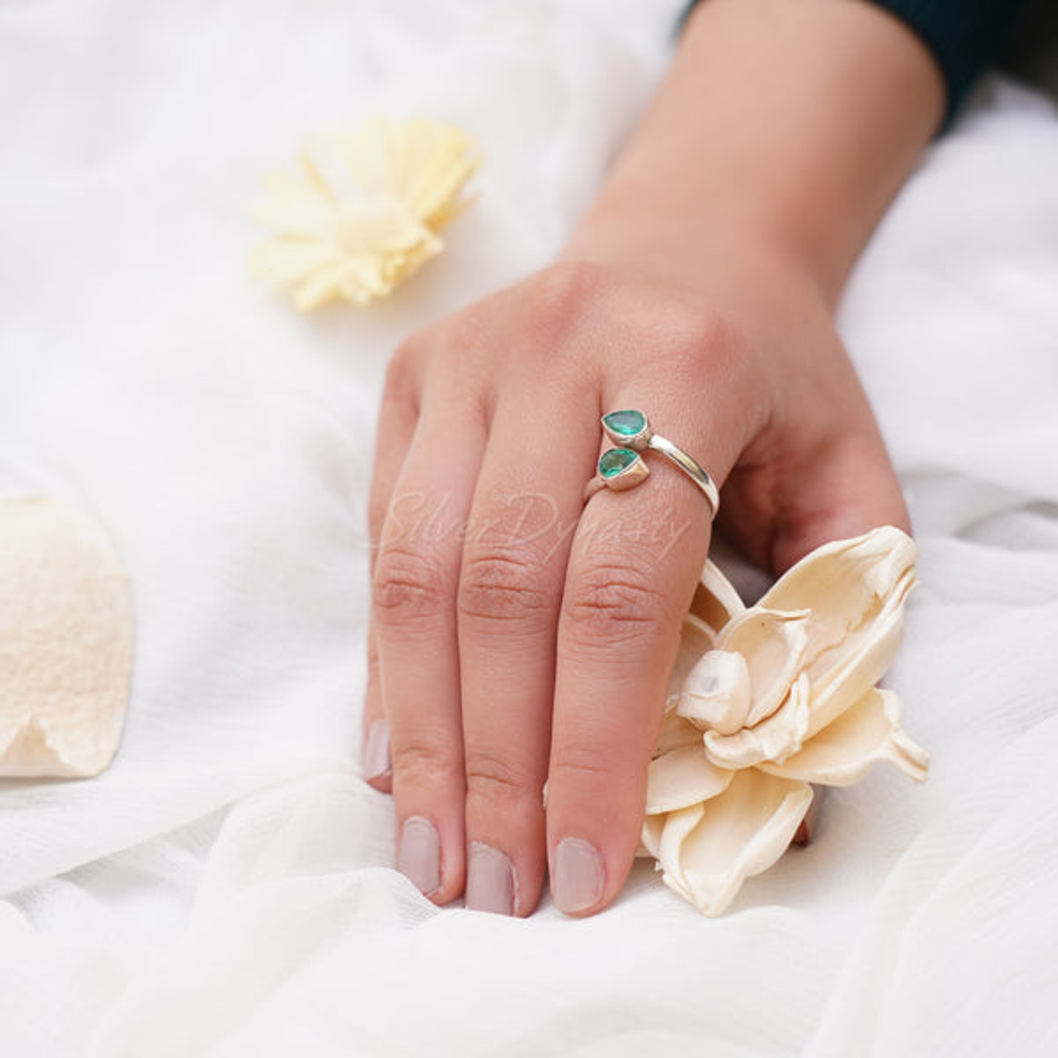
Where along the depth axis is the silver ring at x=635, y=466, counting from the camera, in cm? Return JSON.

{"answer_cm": 28.0}

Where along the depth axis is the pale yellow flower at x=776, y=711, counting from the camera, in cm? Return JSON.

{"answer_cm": 26.3}

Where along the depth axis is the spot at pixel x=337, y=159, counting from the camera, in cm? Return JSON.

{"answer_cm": 38.9}

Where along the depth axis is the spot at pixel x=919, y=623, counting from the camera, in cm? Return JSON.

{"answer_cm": 29.9}

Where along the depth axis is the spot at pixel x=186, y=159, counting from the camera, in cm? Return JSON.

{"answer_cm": 40.4}

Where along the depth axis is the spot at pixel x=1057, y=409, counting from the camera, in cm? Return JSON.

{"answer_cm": 32.4}

